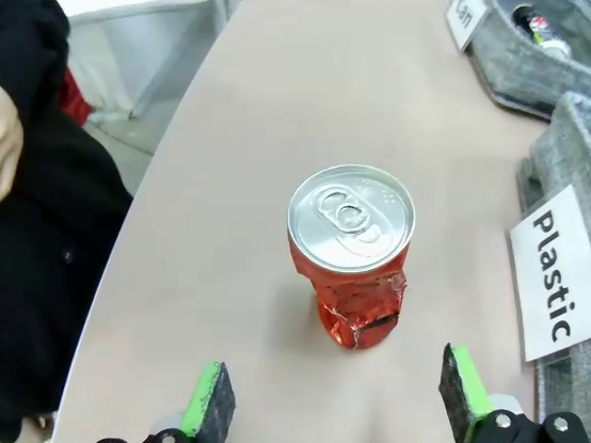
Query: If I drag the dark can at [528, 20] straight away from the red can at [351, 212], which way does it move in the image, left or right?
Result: right
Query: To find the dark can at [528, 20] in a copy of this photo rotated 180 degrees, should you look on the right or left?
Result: left
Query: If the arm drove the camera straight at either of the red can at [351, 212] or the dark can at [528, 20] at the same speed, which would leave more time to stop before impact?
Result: the dark can
